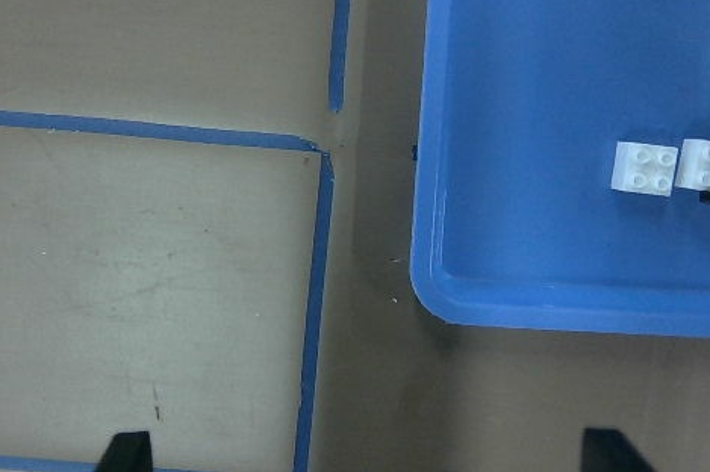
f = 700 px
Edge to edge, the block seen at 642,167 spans 3.6 centimeters.
